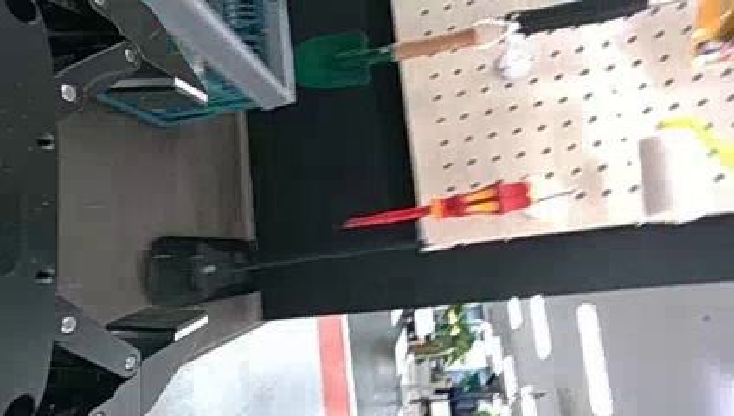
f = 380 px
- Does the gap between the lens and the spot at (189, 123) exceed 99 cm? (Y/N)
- N.
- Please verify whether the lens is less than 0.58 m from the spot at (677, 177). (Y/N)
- Y.
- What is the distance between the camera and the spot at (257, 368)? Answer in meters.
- 1.891 m.
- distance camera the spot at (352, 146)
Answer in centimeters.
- 55.0 cm.
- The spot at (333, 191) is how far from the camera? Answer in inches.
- 21.6 in.
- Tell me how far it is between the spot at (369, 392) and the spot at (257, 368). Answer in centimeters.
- 218.5 cm.
